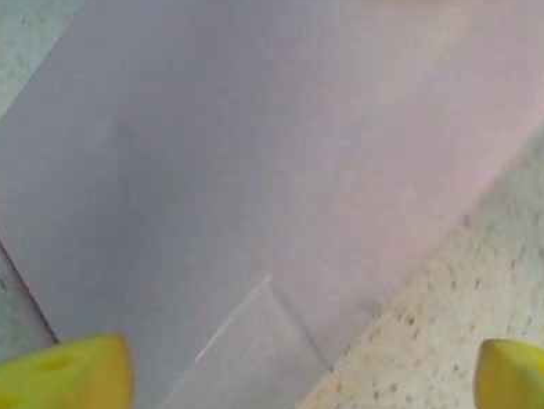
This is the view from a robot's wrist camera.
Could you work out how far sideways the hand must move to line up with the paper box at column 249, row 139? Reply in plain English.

The lateral move that lines the hand up with the paper box is 16mm to the left.

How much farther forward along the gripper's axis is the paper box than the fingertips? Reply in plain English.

Along where the gripper points, the separation between its tips and the paper box is 77mm.

